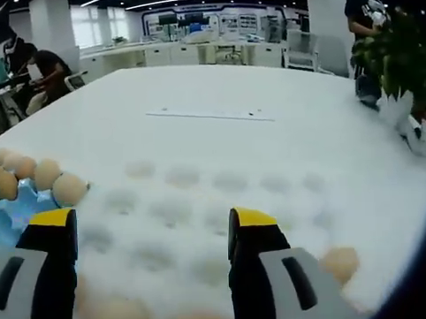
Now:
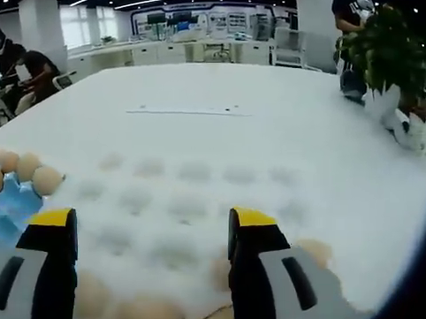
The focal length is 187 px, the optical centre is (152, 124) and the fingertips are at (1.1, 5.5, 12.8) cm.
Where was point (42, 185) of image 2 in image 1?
[65, 194]
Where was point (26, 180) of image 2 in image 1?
[45, 189]
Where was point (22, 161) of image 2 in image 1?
[40, 167]
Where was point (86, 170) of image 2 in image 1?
[107, 178]
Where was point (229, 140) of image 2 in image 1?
[252, 146]
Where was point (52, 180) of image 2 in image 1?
[75, 189]
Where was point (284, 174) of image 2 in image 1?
[306, 180]
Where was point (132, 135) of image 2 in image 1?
[153, 139]
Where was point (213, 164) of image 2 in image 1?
[239, 170]
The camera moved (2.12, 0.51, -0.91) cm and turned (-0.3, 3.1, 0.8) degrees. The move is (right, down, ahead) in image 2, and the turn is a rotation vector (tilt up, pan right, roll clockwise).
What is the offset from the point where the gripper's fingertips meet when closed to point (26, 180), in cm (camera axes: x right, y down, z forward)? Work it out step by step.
Same point in image 1: (45, 189)
Lens distortion: too large to triangulate
Estimated depth ≈ 19.9 cm
Right of the camera ≈ -16.7 cm
Down from the camera ≈ 7.5 cm
From the fingertips = (right, down, depth) - fingertips = (-16.7, 7.5, 19.9) - (1.1, 5.5, 12.8) = (-17.8, 2.0, 7.1) cm
Is that point where the fingertips would close? no
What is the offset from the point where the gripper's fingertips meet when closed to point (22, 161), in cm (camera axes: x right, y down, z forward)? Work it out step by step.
Same point in image 1: (40, 167)
Lens distortion: too large to triangulate
Estimated depth ≈ 21.6 cm
Right of the camera ≈ -18.6 cm
Down from the camera ≈ 5.3 cm
From the fingertips = (right, down, depth) - fingertips = (-18.6, 5.3, 21.6) - (1.1, 5.5, 12.8) = (-19.7, -0.2, 8.8) cm
Is that point where the fingertips would close? no
